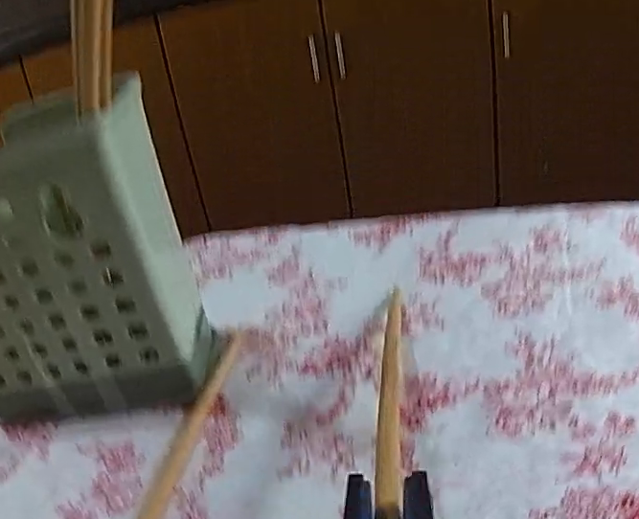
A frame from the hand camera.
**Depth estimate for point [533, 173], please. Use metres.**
Approximately 1.435 metres

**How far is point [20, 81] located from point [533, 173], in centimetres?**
Approximately 134.2 centimetres

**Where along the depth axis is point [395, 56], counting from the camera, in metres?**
Approximately 1.301 metres

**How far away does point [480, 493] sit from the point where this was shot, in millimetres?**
Approximately 201 millimetres

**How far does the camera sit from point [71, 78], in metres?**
Approximately 1.343 metres

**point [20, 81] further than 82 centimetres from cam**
Yes

